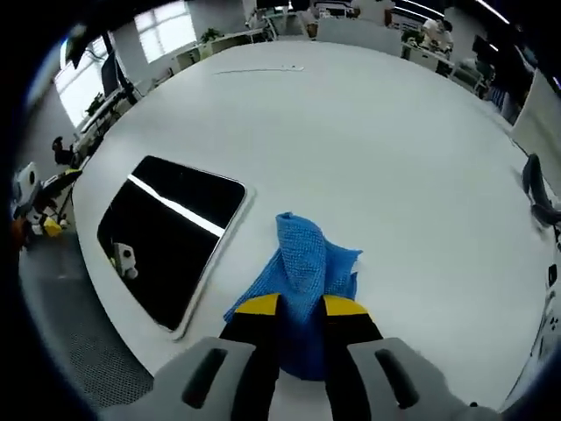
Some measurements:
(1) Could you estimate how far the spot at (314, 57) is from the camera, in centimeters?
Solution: Roughly 43.1 cm.
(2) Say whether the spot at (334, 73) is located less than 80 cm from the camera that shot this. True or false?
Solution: true
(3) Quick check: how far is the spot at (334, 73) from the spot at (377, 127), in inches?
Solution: About 9.7 in.
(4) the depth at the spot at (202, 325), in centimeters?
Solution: I'd estimate 11.6 cm.
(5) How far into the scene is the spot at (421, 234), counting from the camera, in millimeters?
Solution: I'd say 142 mm.
